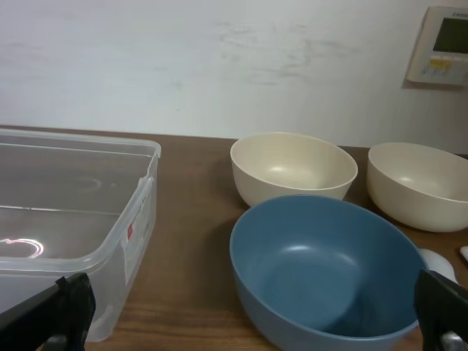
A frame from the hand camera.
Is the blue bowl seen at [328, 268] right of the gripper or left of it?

With respect to the fingers, the blue bowl seen at [328, 268] is located on the right.

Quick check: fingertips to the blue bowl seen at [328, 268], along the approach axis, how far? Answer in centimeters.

Counting only the direction the gripper points, the blue bowl seen at [328, 268] is ahead of the jaw tips by 18.6 centimeters.

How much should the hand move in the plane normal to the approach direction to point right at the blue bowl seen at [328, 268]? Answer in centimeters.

To line the gripper up with the blue bowl seen at [328, 268] in its own frame, it should move 8.4 centimeters right and 15.4 centimeters down.

